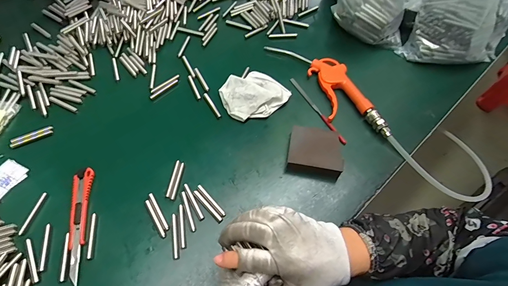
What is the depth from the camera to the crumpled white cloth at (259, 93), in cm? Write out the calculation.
Opposite edges: (219, 94), (291, 94)
Actual span parallel to the image plane ≈ 12.5 cm
Span in pixels = 291 − 219 = 72 px
Focal length ≈ 280 px
Depth = focal length × actual span ÷ span in pixels = 280 × 12.5 ÷ 72 = 48.6 cm
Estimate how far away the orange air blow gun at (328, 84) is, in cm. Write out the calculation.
Opposite edges: (264, 47), (392, 134)
Actual span parallel to the image plane ≈ 27.7 cm
Span in pixels = √((392 − 264)² + (134 − 47)²) = 155 px
Depth = focal length × actual span ÷ span in pixels = 280 × 27.7 ÷ 155 = 50.0 cm
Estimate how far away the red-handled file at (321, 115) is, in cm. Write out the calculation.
Opposite edges: (290, 78), (345, 144)
Actual span parallel to the image plane ≈ 14.8 cm
Span in pixels = √((345 − 290)² + (144 − 78)²) = 86 px
Depth = focal length × actual span ÷ span in pixels = 280 × 14.8 ÷ 86 = 48.2 cm
